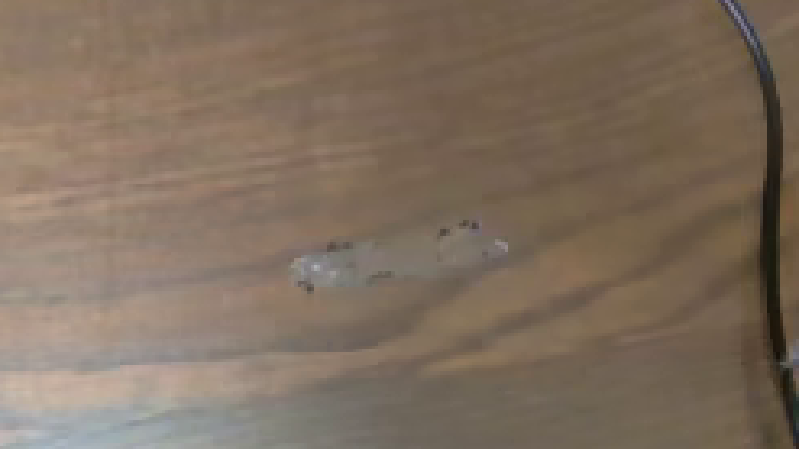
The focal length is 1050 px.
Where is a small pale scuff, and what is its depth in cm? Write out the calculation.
Pixel: (396, 250)
Opposite edges: (291, 278), (501, 238)
Span in pixels = sqrt((501 - 291)^2 + (278 - 238)^2) = 214 px
Real span ≈ 8.1 cm
Depth = focal length * real span / span in pixels = 1050 * 8.1 / 214 = 39.7 cm
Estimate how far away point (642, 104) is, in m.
0.403
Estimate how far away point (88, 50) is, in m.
0.396
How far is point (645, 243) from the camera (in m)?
0.399
